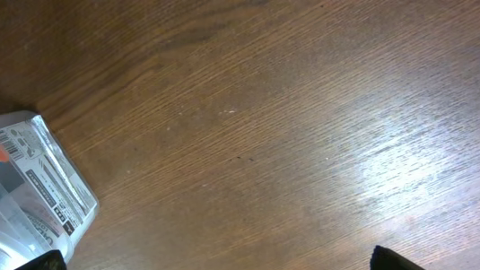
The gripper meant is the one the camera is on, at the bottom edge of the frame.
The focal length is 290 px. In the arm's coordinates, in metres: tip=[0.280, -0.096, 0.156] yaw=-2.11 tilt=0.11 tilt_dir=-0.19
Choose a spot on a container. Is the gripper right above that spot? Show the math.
Container: pixel (37, 218)
Spot straight below the gripper: (215, 138)
Offset right in the image ≈ -0.116 m
Offset up in the image ≈ -0.034 m
Image right, in the arm's axes = (cos(yaw), sin(yaw)) = (cos(-2.11), sin(-2.11)) = (-0.513, -0.858)
Image up, in the arm's axes = (-sin(yaw), cos(yaw)) = (0.858, -0.513)
Move = offset right · image right + offset up · image up = -0.116 · (-0.513, -0.858) + (-0.034) · (0.858, -0.513) = (0.030, 0.117) m
Target = tip + move = (0.280, -0.096) + (0.030, 0.117) = (0.310, 0.021) m
Distance to move = √(0.030² + 0.117²) = 0.121 m
Lined up (within 0.02 m)? 0.121 ≥ 0.02, so no
